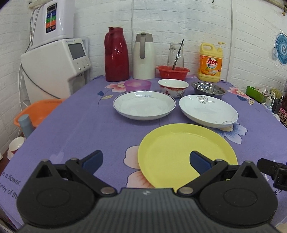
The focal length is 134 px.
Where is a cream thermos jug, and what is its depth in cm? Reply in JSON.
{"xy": [144, 56], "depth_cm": 61.2}
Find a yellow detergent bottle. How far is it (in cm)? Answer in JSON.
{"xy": [211, 63], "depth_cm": 67.8}
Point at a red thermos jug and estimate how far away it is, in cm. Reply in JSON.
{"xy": [116, 54], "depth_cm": 63.0}
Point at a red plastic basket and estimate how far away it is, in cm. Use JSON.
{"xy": [173, 71], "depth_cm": 63.5}
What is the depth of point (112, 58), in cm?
63.5
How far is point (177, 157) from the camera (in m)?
0.237
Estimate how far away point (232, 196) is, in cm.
4.7
